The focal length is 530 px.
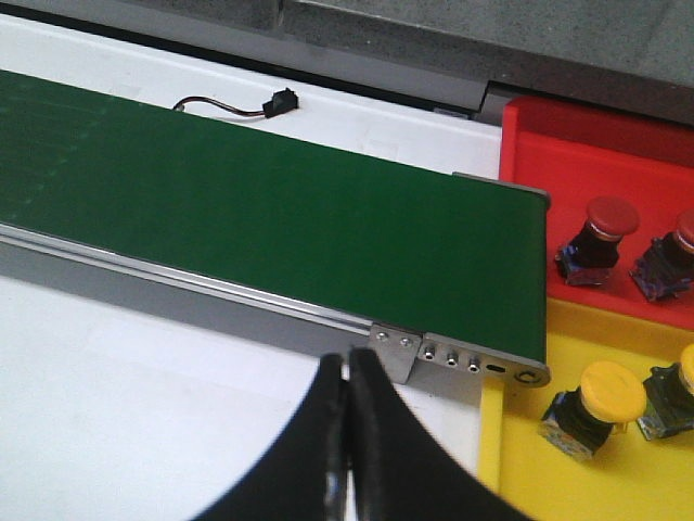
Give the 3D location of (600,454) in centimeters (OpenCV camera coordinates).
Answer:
(17.5, 14.0, 36.7)

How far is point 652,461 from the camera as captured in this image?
366mm

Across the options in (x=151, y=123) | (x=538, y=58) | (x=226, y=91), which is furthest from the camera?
(x=226, y=91)

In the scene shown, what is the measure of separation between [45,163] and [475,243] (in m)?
0.322

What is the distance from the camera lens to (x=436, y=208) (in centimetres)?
40.2

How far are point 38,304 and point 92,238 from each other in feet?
0.303

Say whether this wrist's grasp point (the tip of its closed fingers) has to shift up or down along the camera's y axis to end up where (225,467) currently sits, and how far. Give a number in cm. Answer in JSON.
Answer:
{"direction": "down", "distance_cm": 10.8}

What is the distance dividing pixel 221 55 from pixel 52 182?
0.295 meters

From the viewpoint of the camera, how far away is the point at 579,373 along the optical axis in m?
0.403

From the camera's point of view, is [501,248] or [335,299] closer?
[335,299]

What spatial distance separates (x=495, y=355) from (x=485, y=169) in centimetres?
25.9

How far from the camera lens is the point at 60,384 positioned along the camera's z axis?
0.369 metres

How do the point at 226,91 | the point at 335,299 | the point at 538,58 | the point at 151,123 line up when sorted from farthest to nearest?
the point at 226,91 > the point at 538,58 > the point at 151,123 > the point at 335,299

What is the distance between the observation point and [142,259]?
0.352 m

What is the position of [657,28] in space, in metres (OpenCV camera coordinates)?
(0.322, -0.225, 0.552)

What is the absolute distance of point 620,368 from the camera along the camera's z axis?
0.322 m

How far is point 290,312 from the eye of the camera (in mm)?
349

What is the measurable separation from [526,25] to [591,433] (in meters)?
0.389

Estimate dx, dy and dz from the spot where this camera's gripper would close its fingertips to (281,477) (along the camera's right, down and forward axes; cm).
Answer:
(-1.1, -0.2, -4.7)

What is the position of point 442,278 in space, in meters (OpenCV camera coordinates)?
(0.068, 0.021, 0.364)

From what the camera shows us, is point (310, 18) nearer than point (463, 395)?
No

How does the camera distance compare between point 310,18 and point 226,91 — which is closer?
point 310,18

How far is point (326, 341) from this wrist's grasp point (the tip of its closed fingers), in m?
0.292

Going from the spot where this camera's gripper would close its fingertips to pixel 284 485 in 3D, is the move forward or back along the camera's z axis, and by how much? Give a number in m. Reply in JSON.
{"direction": "back", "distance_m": 0.049}

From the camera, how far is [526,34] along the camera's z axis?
1.718 ft

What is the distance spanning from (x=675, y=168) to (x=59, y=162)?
57.6cm

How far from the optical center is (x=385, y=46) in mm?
538
